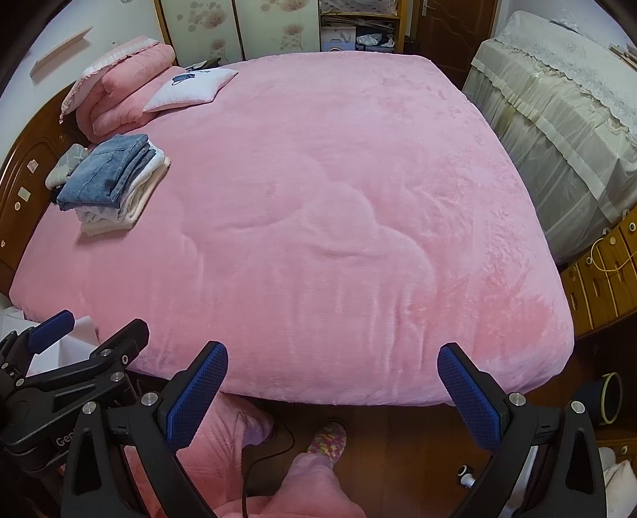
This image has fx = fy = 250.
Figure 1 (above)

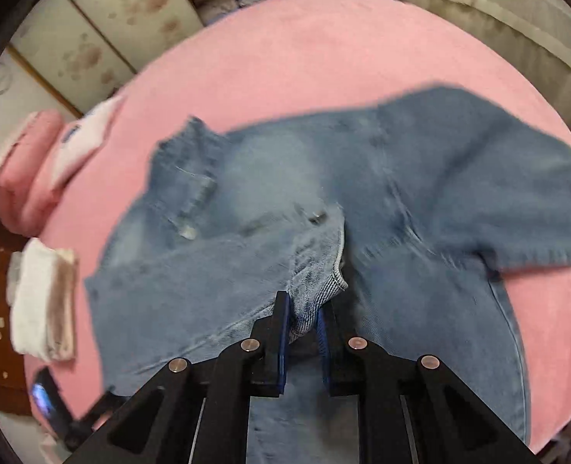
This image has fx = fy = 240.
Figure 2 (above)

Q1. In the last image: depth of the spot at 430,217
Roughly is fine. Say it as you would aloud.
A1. fifteen centimetres

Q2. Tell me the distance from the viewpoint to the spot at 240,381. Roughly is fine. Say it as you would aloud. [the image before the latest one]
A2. eighty-two centimetres

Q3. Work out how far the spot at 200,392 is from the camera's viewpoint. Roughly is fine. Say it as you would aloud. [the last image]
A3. six centimetres

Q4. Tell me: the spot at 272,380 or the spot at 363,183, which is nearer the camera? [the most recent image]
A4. the spot at 272,380

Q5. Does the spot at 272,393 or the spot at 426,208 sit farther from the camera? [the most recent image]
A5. the spot at 426,208

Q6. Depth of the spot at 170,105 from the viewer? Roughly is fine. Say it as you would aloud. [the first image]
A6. one hundred seventy-four centimetres

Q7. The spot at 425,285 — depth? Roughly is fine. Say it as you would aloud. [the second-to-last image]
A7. eighty-four centimetres

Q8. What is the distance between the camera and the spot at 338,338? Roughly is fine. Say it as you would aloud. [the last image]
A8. eight centimetres

